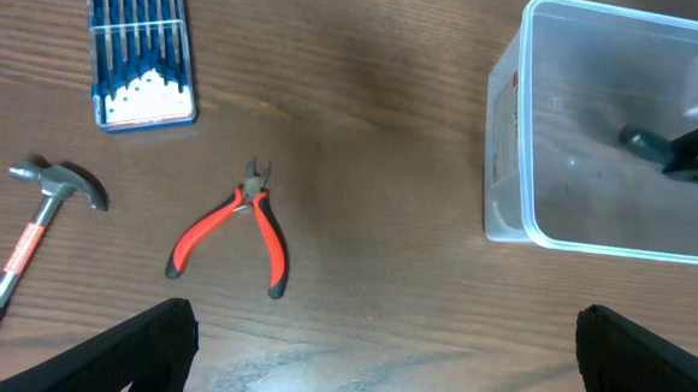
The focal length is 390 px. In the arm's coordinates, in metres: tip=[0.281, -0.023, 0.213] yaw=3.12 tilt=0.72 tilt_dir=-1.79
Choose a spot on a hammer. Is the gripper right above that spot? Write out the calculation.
Hammer: at (60, 180)
Spot straight below the gripper: (338, 296)
Error right in the picture ≈ -0.207 m
Error up in the picture ≈ 0.082 m
Picture right, in the arm's axes = (cos(yaw), sin(yaw)) = (cos(3.12), sin(3.12)) = (-1.000, 0.022)
Picture up, in the arm's axes = (-sin(yaw), cos(yaw)) = (-0.022, -1.000)
Move = error right × picture right + error up × picture up = -0.207 × (-1.000, 0.022) + 0.082 × (-0.022, -1.000) = (0.205, -0.087) m
Target = tip + move = (0.281, -0.023) + (0.205, -0.087) = (0.486, -0.110) m
Distance to move = √(0.205² + (-0.087)²) = 0.223 m
Lined up (within 0.02 m)? 0.223 ≥ 0.02, so no
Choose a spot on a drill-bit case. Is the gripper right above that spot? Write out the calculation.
Drill-bit case: at (137, 28)
Spot straight below the gripper: (338, 296)
Error right in the picture ≈ -0.175 m
Error up in the picture ≈ 0.214 m
Picture right, in the arm's axes = (cos(yaw), sin(yaw)) = (cos(3.12), sin(3.12)) = (-1.000, 0.022)
Picture up, in the arm's axes = (-sin(yaw), cos(yaw)) = (-0.022, -1.000)
Move = error right × picture right + error up × picture up = -0.175 × (-1.000, 0.022) + 0.214 × (-0.022, -1.000) = (0.170, -0.218) m
Target = tip + move = (0.281, -0.023) + (0.170, -0.218) = (0.451, -0.241) m
Distance to move = √(0.170² + (-0.218)²) = 0.276 m
Lined up (within 0.02 m)? 0.276 ≥ 0.02, so no
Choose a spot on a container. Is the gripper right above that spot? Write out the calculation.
Container: at (590, 75)
Spot straight below the gripper: (338, 296)
Error right in the picture ≈ 0.228 m
Error up in the picture ≈ 0.203 m
Picture right, in the arm's axes = (cos(yaw), sin(yaw)) = (cos(3.12), sin(3.12)) = (-1.000, 0.022)
Picture up, in the arm's axes = (-sin(yaw), cos(yaw)) = (-0.022, -1.000)
Move = error right × picture right + error up × picture up = 0.228 × (-1.000, 0.022) + 0.203 × (-0.022, -1.000) = (-0.232, -0.198) m
Target = tip + move = (0.281, -0.023) + (-0.232, -0.198) = (0.049, -0.221) m
Distance to move = √((-0.232)² + (-0.198)²) = 0.305 m
Lined up (within 0.02 m)? 0.305 ≥ 0.02, so no
